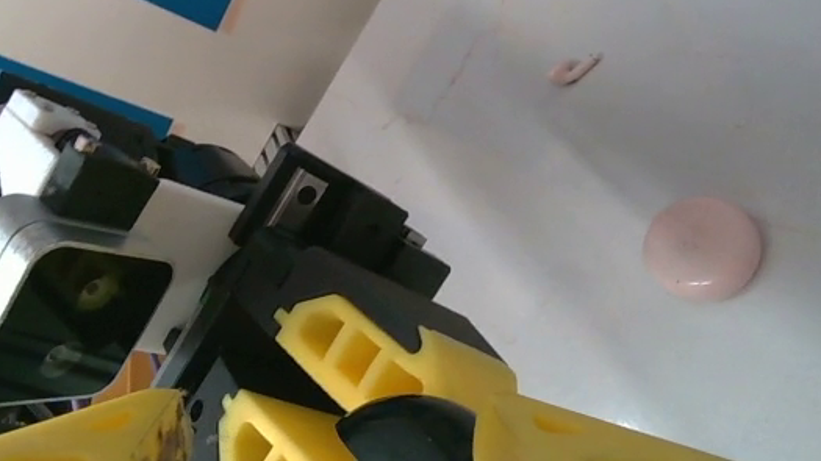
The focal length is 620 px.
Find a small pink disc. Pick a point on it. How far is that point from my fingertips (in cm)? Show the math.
Where the fingertips would meet: at (331, 418), depth ≈ 9.4 cm
Small pink disc: at (706, 247), depth ≈ 27.4 cm
Forward = object depth − fingertip depth = 27.4 − 9.4 = 18.0 cm
Right of the fingertips ≈ 17.1 cm
Down from the fingertips ≈ -1.1 cm
Straight-line distance = √(forward² + right² + down²) = √(18.0² + 17.1² + (-1.1)²) = 24.9 cm
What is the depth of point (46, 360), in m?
0.136
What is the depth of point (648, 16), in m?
0.360
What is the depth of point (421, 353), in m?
0.130
